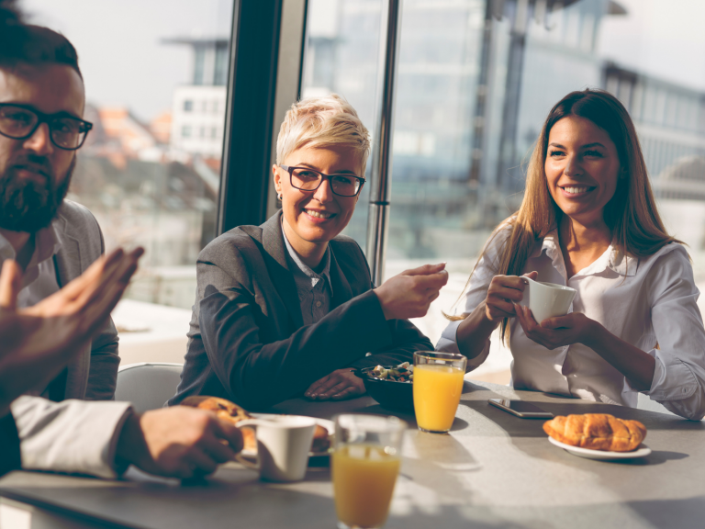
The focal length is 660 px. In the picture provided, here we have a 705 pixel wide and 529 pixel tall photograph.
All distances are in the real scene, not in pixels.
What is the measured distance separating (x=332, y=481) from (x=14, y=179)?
0.72m

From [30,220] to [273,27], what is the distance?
1440 mm

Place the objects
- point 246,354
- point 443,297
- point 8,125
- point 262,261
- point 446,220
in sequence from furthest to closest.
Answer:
1. point 446,220
2. point 443,297
3. point 262,261
4. point 246,354
5. point 8,125

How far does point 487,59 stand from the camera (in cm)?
756

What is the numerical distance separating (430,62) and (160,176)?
5388 millimetres

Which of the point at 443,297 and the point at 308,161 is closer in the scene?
the point at 308,161

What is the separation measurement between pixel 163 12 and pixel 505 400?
1882mm

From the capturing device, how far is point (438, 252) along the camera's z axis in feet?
23.9

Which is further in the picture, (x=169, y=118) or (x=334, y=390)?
(x=169, y=118)

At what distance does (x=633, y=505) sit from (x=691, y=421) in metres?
0.64

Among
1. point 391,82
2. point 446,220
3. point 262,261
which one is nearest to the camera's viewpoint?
point 262,261

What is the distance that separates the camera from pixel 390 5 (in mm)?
2295

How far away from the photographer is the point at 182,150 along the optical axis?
2.61 metres

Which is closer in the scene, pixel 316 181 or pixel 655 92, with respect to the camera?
pixel 316 181

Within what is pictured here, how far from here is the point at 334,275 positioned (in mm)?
1693

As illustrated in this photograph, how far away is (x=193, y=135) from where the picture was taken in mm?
2513

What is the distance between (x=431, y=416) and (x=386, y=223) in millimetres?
1286

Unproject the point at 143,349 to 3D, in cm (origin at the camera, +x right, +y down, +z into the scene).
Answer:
(-88, 36, 271)

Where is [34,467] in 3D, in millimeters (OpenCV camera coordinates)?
(-421, 268, 846)

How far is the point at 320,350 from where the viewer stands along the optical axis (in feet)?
4.00

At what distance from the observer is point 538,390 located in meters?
1.68

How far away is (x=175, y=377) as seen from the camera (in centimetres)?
152

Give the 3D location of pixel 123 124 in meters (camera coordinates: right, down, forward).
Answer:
(-0.90, -0.55, 2.53)
